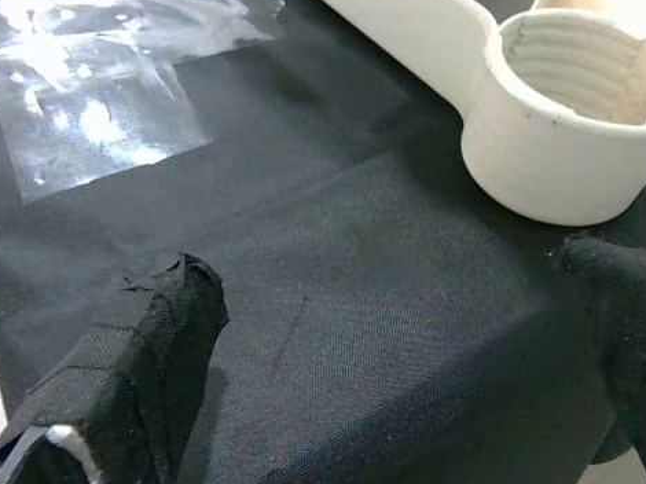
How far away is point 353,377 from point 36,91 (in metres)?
0.16

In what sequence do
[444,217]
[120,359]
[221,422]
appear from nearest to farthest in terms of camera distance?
[120,359] < [221,422] < [444,217]

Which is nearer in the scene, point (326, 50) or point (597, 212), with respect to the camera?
point (597, 212)

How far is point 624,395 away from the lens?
8.3cm

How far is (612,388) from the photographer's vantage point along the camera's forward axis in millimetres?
87

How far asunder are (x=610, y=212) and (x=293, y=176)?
9.9 centimetres

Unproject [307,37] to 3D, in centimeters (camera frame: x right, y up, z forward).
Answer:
(-0.7, 8.6, 23.3)

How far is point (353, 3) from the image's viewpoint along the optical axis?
0.745 feet

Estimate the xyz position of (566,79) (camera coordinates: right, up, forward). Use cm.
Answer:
(8.1, 5.4, 17.8)

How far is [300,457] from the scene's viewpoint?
0.13m

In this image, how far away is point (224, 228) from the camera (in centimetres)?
17.0

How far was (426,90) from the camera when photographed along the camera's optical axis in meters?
0.21

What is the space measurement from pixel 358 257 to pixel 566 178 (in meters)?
0.06

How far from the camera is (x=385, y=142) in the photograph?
19.3 centimetres

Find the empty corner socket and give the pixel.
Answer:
(594,113)

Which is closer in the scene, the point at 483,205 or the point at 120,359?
the point at 120,359

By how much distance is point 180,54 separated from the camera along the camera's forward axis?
0.22 meters

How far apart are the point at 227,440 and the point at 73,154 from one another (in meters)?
0.11
